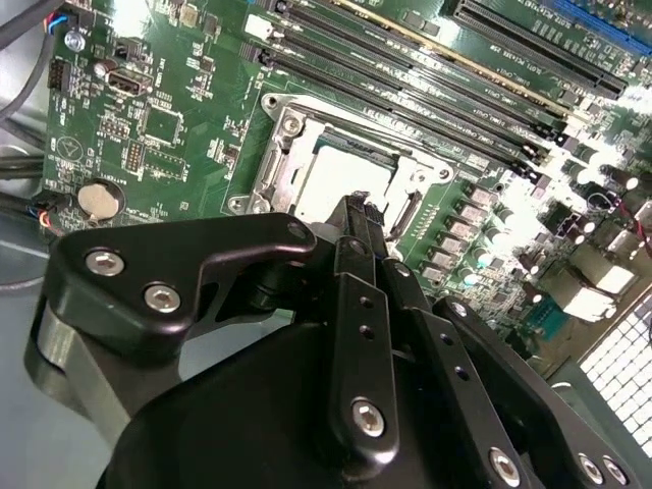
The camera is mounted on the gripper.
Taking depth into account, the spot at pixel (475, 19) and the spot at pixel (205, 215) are 15.7 centimeters apart.
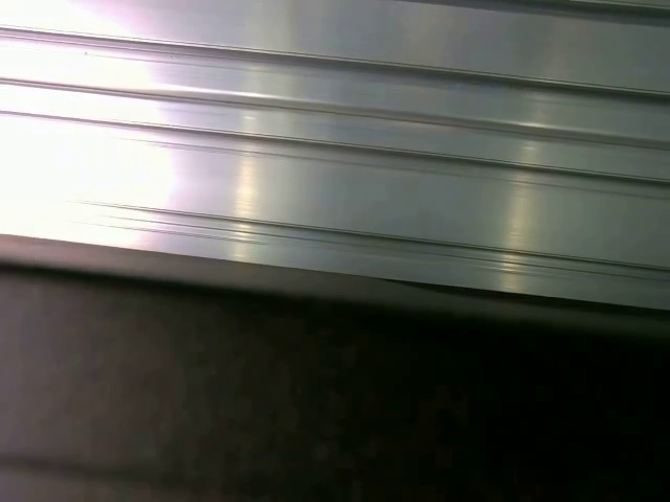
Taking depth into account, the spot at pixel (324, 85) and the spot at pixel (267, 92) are 2.5 centimeters apart.
